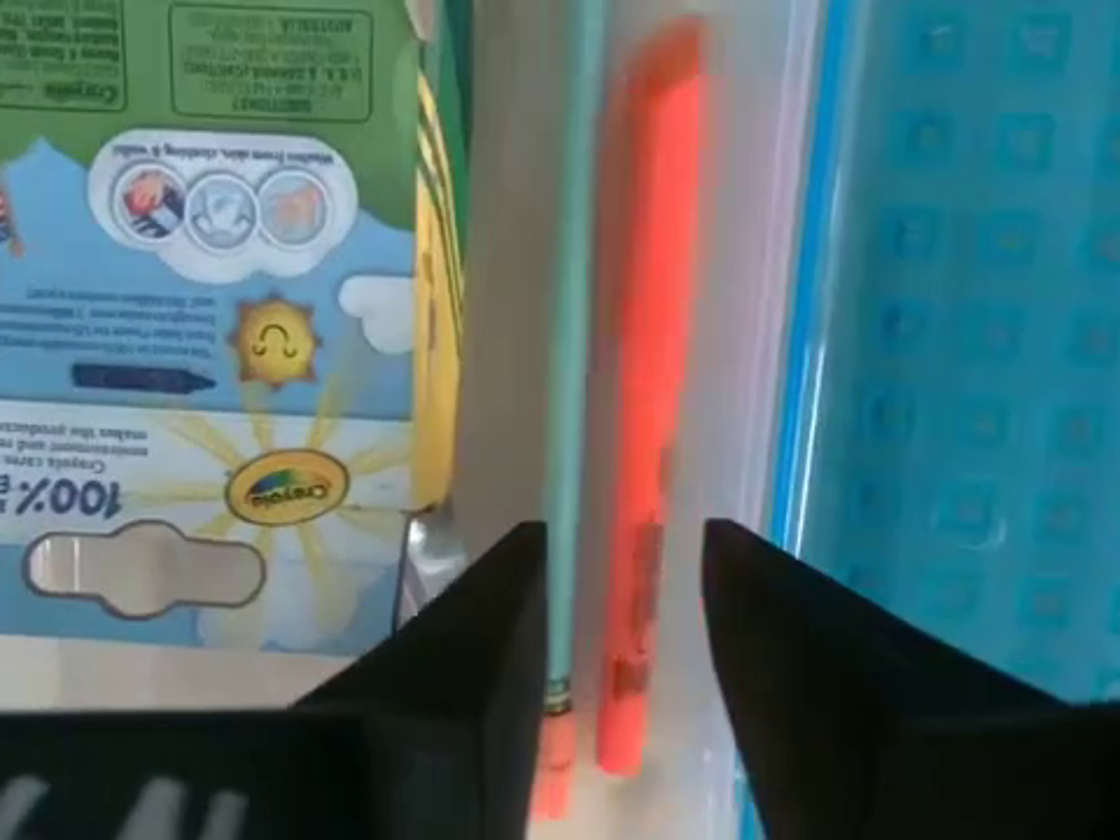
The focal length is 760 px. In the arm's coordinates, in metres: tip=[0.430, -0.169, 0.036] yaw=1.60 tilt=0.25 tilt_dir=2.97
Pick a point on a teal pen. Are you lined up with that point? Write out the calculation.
Teal pen: at (570, 306)
Where the gripper would land: (610, 501)
Error right in the picture ≈ -0.008 m
Error up in the picture ≈ 0.036 m
Picture right, in the arm's axes = (cos(yaw), sin(yaw)) = (cos(1.60), sin(1.60)) = (-0.029, 1.000)
Picture up, in the arm's axes = (-sin(yaw), cos(yaw)) = (-1.000, -0.029)
Move = error right × picture right + error up × picture up = -0.008 × (-0.029, 1.000) + 0.036 × (-1.000, -0.029) = (-0.036, -0.009) m
Goal = tip + move = (0.430, -0.169) + (-0.036, -0.009) = (0.394, -0.178) m
Distance to move = √((-0.036)² + (-0.009)²) = 0.037 m
Lined up (within 0.02 m)? 0.037 ≥ 0.02, so no
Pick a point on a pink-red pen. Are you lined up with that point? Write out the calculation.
Pink-red pen: at (654, 351)
Where the gripper would land: (610, 501)
Error right in the picture ≈ 0.008 m
Error up in the picture ≈ 0.028 m
Picture right, in the arm's axes = (cos(yaw), sin(yaw)) = (cos(1.60), sin(1.60)) = (-0.029, 1.000)
Picture up, in the arm's axes = (-sin(yaw), cos(yaw)) = (-1.000, -0.029)
Move = error right × picture right + error up × picture up = 0.008 × (-0.029, 1.000) + 0.028 × (-1.000, -0.029) = (-0.028, 0.007) m
Goal = tip + move = (0.430, -0.169) + (-0.028, 0.007) = (0.402, -0.162) m
Distance to move = √((-0.028)² + 0.007²) = 0.029 m
Lined up (within 0.02 m)? 0.029 ≥ 0.02, so no
